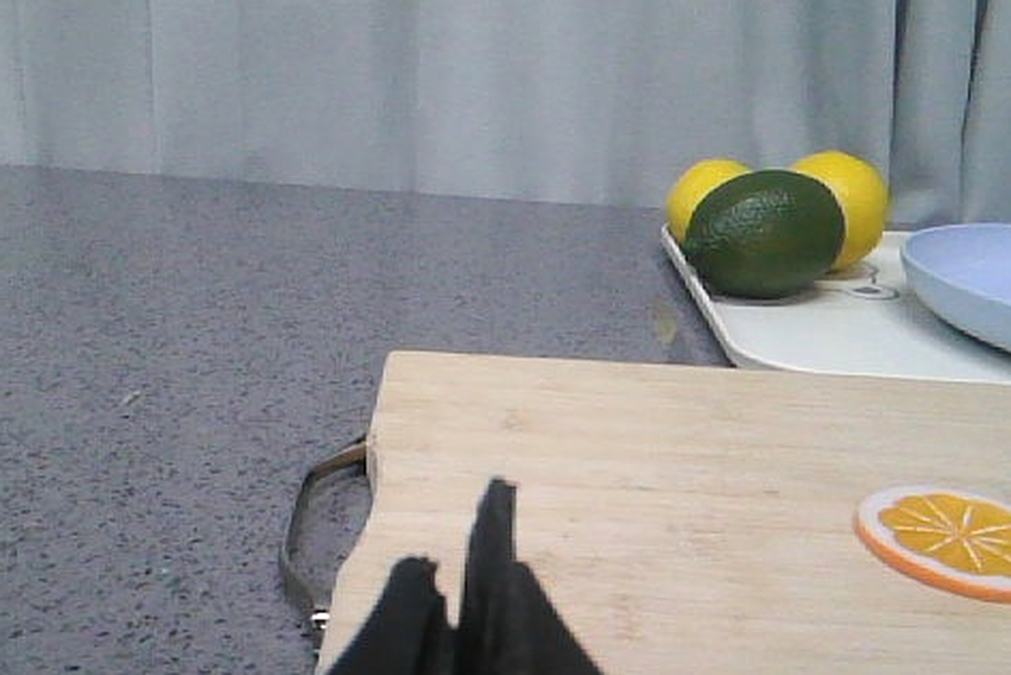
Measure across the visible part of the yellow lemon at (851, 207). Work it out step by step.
True size ≈ 6.3 cm
Opposite edges: (827, 150), (869, 248)
Size in the image = √((869 - 827)² + (248 - 150)²) = 107 px
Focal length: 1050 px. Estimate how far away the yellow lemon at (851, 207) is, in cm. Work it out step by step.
Distance = focal length × true size / size in the image = 1050 × 6.3 / 107 = 61.8 cm
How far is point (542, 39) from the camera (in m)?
0.718
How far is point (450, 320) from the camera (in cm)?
50.2
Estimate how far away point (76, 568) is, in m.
0.286
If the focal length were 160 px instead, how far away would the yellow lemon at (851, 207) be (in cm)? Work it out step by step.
Distance = focal length × true size / size in the image = 160 × 6.3 / 107 = 9.4 cm
